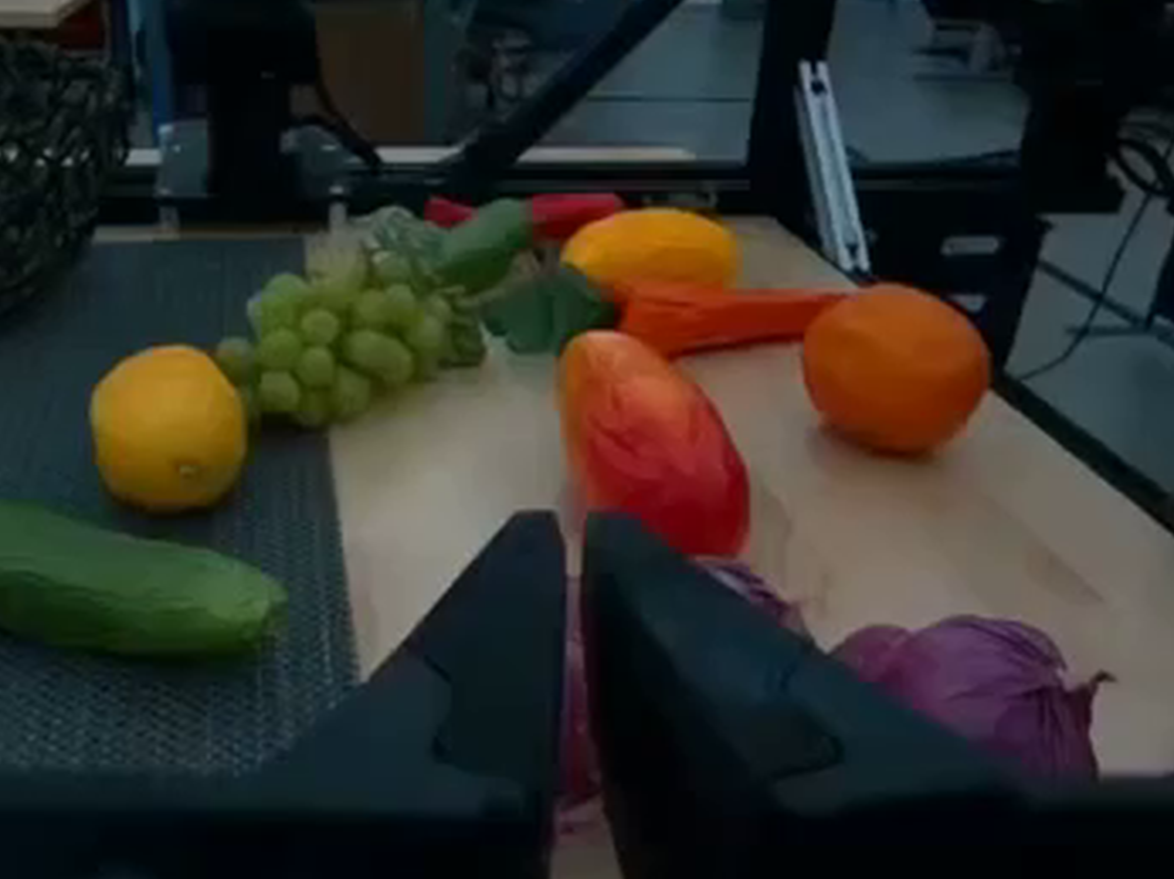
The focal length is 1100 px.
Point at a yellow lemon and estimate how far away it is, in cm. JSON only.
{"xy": [164, 415], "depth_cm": 39.8}
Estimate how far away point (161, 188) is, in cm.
70.1
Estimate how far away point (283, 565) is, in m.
0.39
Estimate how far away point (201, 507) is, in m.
0.42
